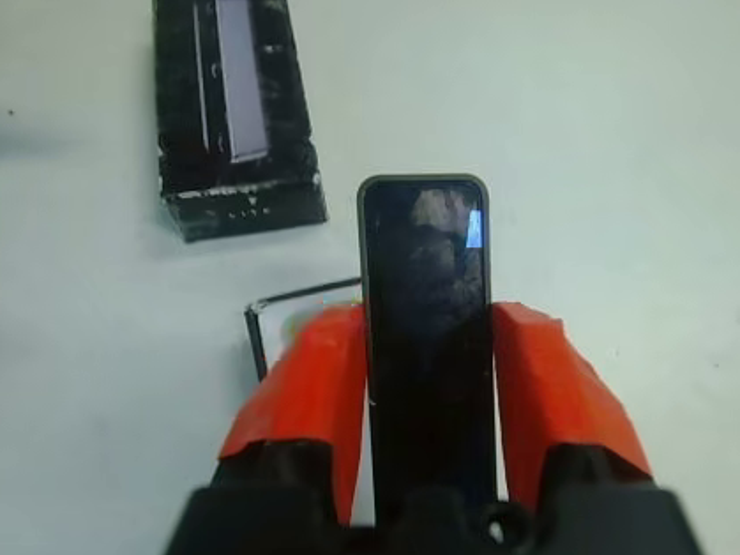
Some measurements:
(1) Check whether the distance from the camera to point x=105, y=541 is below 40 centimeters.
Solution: Yes
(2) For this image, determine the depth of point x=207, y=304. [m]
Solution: Approx. 0.196 meters
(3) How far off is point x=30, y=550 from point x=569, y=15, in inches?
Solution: Approx. 12.1 inches
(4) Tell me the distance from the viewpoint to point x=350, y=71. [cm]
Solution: Approx. 25.2 centimeters
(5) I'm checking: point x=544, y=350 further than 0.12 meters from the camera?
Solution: No
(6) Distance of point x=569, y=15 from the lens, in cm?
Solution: Approx. 26.7 centimeters
